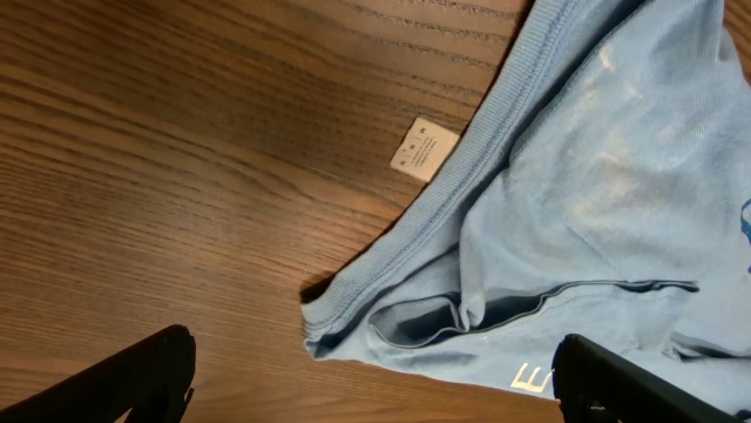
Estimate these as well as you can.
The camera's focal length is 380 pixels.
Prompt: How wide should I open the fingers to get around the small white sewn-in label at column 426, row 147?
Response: About 2.1 cm.

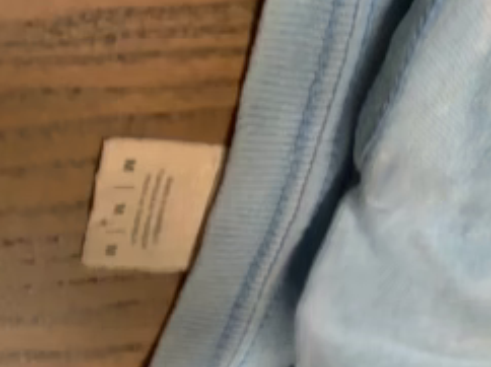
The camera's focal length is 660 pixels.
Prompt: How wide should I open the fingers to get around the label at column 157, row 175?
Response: About 2.2 cm.

